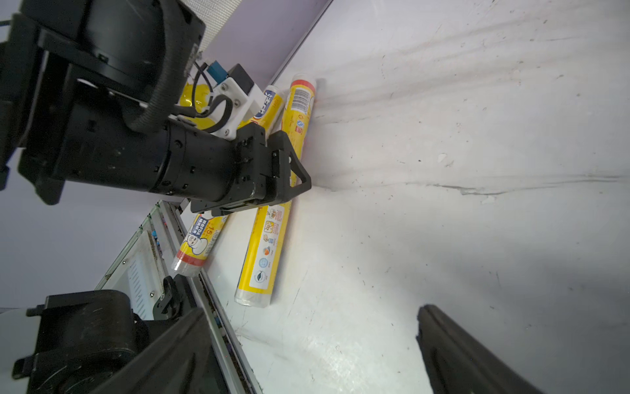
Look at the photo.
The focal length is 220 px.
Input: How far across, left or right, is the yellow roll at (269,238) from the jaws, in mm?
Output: 50 mm to the left.
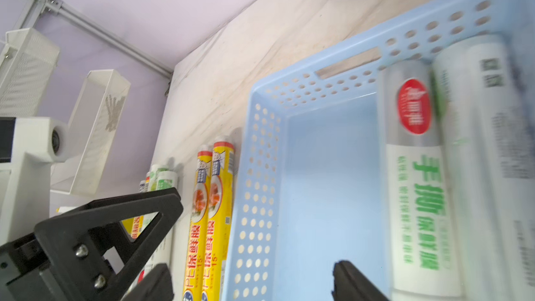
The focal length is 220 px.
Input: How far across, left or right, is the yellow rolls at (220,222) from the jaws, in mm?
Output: 51 mm to the left.
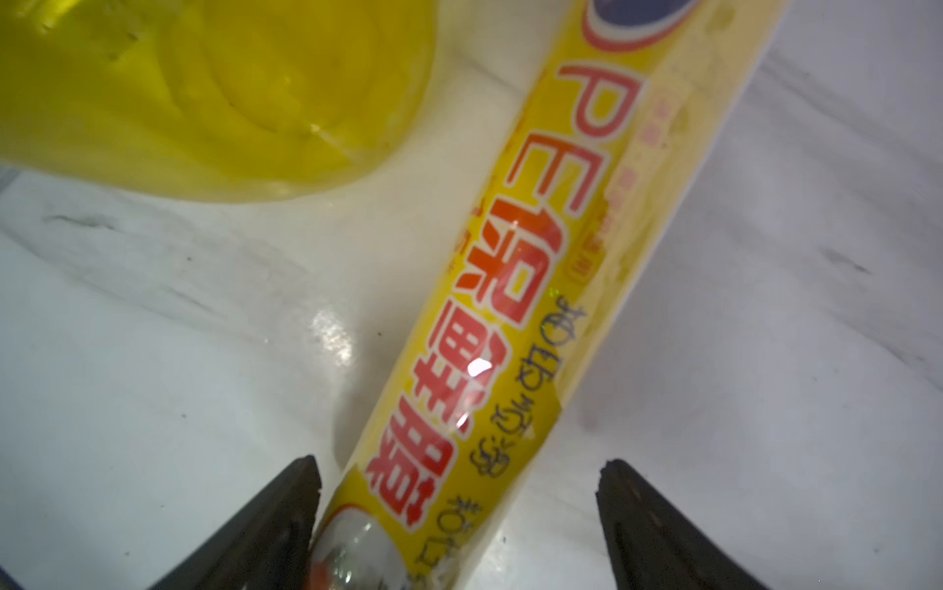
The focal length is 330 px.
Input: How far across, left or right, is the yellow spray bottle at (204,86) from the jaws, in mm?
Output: 71 mm to the left.
